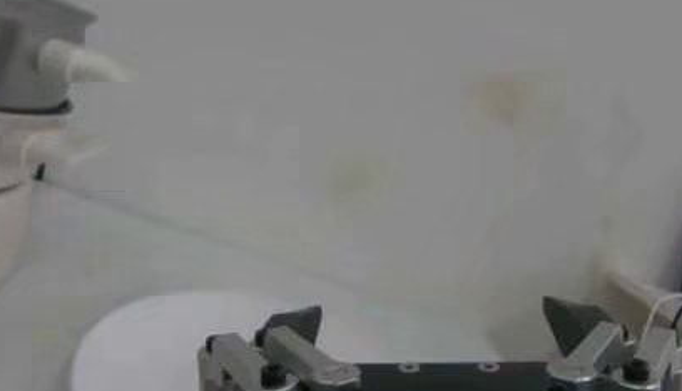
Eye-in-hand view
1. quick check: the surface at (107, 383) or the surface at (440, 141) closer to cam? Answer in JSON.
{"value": "surface at (107, 383)"}
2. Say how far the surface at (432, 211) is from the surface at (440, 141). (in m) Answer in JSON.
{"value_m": 0.094}
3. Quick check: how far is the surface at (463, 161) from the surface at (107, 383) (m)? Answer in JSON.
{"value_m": 0.492}
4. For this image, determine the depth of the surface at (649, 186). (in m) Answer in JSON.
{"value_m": 0.725}
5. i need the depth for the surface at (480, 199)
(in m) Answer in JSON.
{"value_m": 0.723}
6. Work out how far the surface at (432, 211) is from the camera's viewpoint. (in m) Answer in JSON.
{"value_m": 0.725}
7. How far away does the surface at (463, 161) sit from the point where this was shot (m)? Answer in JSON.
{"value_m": 0.713}
